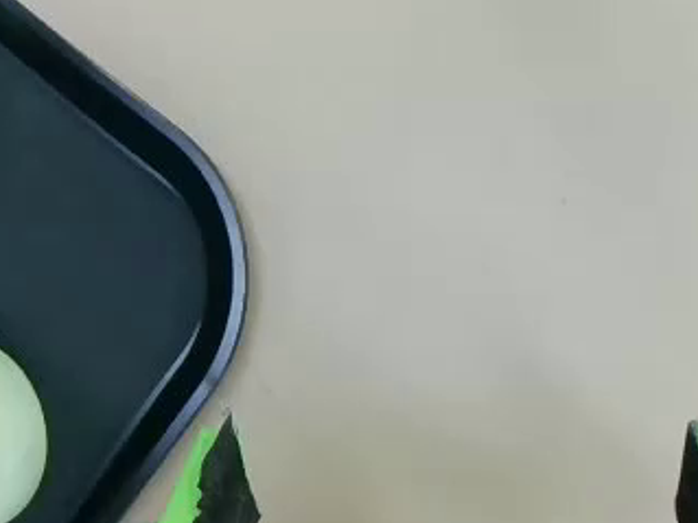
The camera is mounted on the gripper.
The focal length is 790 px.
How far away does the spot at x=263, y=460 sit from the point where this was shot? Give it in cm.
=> 24.3 centimetres.
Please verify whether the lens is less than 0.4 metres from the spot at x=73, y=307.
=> Yes.
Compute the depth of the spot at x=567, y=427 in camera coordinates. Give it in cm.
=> 24.4 centimetres.
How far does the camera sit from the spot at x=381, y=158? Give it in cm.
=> 25.3 centimetres.
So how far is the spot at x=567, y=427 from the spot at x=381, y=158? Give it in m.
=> 0.105 metres.
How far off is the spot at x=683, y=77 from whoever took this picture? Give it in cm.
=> 25.7 centimetres.
